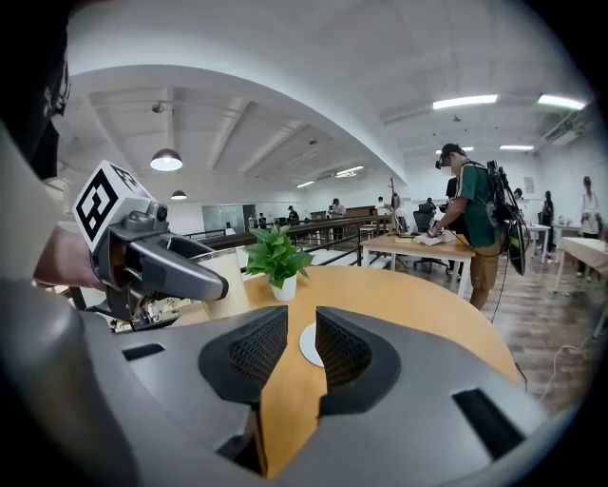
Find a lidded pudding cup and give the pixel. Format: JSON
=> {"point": null}
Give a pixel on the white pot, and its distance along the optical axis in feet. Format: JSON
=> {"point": [286, 289], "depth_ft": 1.6}
